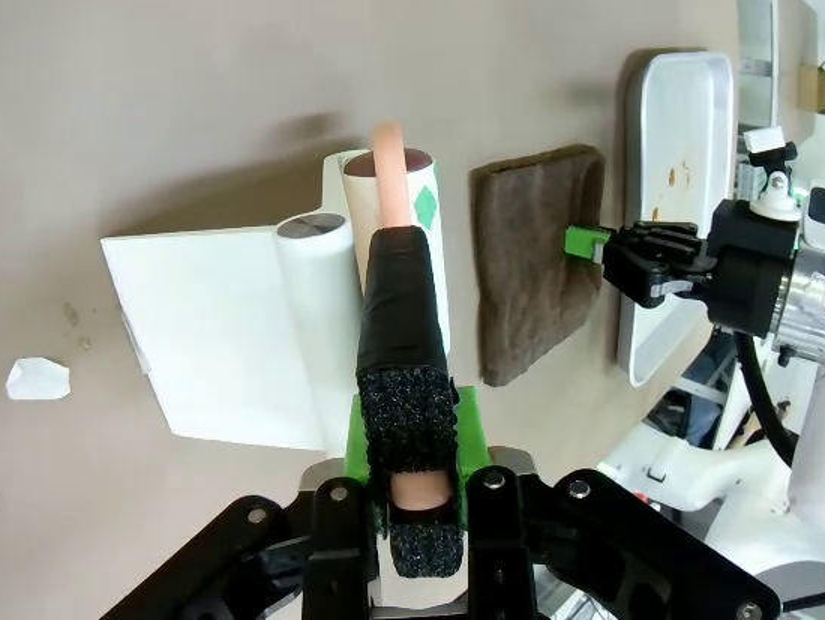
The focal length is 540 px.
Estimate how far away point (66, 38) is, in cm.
16.8
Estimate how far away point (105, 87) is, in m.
0.184
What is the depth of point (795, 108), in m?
1.632
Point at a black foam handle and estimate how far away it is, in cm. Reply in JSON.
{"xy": [401, 335], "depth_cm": 12.1}
